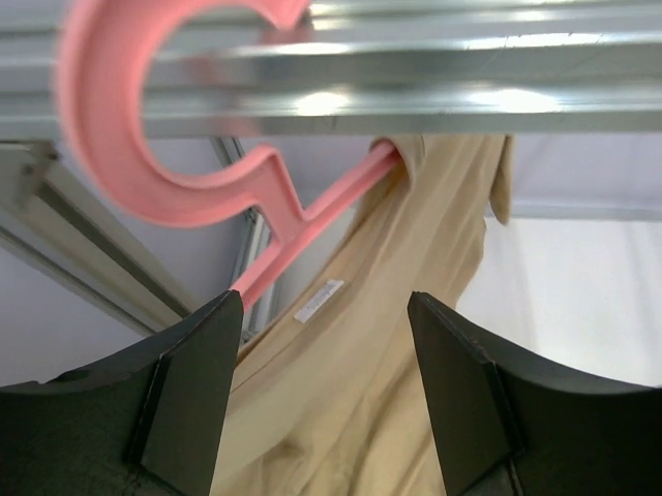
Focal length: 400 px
[request] Please tell me the depth of the point at (557,341) as seen from the camera. (in millimeters)
[reply] 548 millimeters
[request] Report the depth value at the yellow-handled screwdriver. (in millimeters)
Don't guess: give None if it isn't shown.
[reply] None
[request] Compute the depth of the white label in camera coordinates. (in millimeters)
Don't guess: give None if it isn't shown.
[reply] 226 millimeters
